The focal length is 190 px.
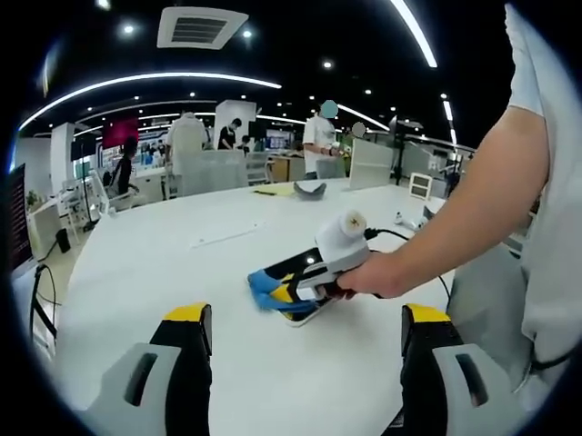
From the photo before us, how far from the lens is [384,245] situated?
582 mm

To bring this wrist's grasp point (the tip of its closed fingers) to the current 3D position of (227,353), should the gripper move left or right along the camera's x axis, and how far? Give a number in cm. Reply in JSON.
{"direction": "left", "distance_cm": 10.8}

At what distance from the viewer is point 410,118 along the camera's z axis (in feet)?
15.748

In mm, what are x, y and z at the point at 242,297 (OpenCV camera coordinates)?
(-117, 144, 339)

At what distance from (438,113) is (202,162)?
5.870 m

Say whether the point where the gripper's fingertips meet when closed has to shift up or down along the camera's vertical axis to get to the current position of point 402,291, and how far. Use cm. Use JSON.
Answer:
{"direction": "down", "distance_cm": 4.1}

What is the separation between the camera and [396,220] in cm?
76.6

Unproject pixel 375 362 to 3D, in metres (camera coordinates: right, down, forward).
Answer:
(0.109, 0.211, 0.219)

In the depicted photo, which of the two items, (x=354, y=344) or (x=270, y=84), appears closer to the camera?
(x=354, y=344)

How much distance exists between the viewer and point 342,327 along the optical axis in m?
0.290

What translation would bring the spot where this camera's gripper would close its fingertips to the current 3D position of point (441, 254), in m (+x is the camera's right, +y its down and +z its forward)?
(0.161, -0.014, 0.053)

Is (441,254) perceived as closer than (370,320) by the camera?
Yes

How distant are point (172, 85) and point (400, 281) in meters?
5.727

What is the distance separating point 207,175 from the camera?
107.0 centimetres

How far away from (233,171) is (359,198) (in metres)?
0.836

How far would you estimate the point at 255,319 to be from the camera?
293 millimetres

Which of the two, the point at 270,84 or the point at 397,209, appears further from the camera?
the point at 270,84

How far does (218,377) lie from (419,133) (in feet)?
24.240

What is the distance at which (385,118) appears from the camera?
5.412m

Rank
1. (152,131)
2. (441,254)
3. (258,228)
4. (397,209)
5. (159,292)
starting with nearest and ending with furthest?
(441,254) < (159,292) < (258,228) < (397,209) < (152,131)

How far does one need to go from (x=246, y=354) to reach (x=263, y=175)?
3.255m

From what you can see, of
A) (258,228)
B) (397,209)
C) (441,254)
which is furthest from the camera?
(397,209)

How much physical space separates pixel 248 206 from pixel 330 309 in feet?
2.102

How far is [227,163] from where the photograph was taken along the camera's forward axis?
1.162 meters

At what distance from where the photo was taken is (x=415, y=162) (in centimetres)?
574.6

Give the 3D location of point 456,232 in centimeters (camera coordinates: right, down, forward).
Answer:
(16.9, 1.0, 16.3)

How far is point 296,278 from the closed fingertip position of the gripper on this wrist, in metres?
0.209
